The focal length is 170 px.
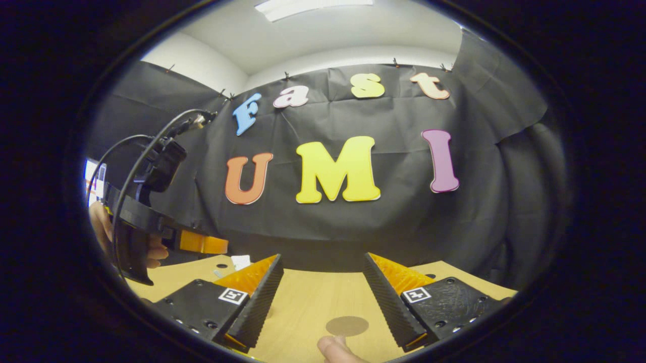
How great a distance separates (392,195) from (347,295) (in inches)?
17.56

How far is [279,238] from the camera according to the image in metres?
0.651

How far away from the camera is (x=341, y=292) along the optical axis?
0.429m

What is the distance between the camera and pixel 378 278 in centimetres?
9.8

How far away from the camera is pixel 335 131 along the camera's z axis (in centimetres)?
74.8

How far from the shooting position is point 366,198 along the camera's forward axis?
0.616 metres

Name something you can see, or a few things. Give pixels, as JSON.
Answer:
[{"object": "round coaster", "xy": [346, 325]}]

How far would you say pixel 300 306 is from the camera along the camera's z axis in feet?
1.112

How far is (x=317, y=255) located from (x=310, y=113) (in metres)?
0.821

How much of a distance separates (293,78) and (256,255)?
1332 mm

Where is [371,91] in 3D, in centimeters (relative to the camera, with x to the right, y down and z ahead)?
(27.1, -61.9, 75.4)

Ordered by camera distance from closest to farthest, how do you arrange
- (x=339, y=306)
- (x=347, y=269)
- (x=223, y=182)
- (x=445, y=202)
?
(x=339, y=306), (x=445, y=202), (x=347, y=269), (x=223, y=182)

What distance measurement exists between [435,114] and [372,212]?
2.109 ft

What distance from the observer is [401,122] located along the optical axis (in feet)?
2.150

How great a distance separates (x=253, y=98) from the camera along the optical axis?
3.257 ft

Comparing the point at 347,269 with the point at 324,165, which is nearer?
the point at 347,269

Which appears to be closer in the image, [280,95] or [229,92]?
[280,95]

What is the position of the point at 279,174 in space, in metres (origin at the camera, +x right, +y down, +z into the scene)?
(-0.219, -0.059, 0.761)
